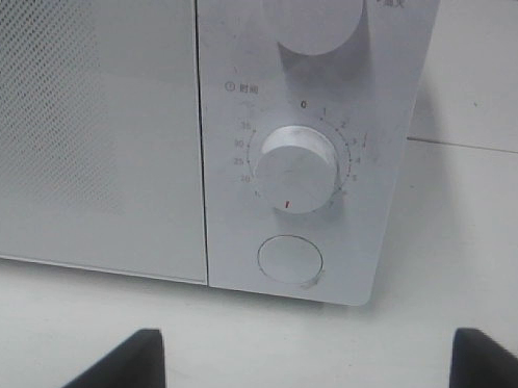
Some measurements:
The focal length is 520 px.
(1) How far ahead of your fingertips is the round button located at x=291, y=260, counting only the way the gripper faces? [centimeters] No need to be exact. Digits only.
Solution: 15
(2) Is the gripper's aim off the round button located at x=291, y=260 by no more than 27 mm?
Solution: No
